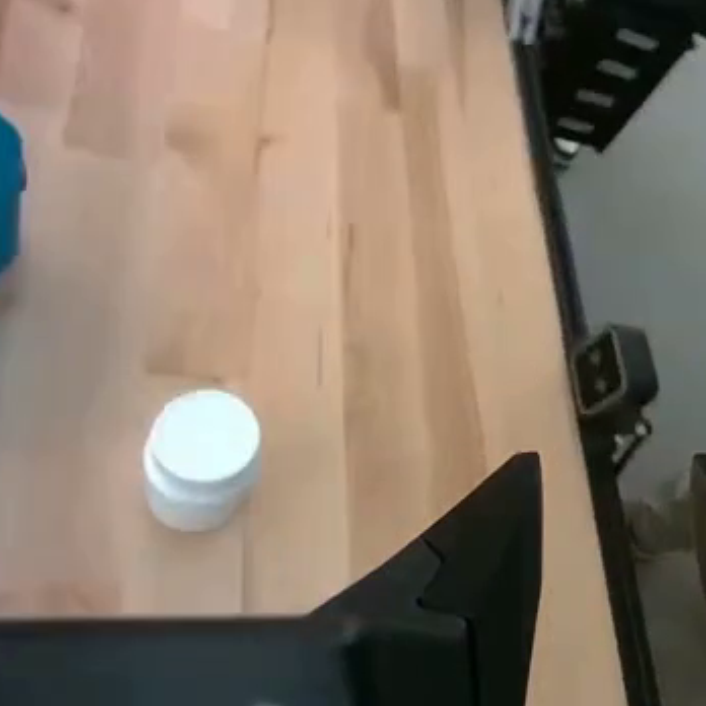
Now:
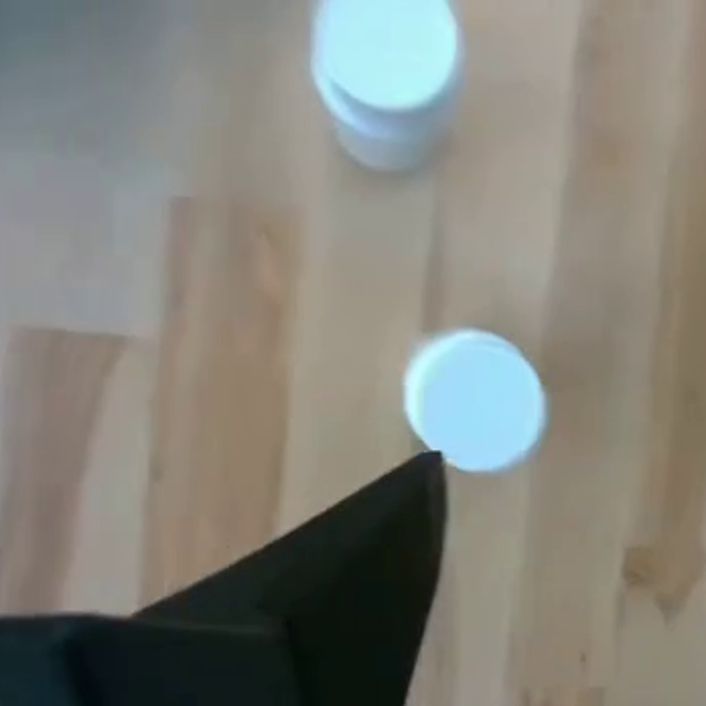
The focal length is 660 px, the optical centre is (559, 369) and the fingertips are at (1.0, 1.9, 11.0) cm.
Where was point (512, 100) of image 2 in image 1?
[301, 456]
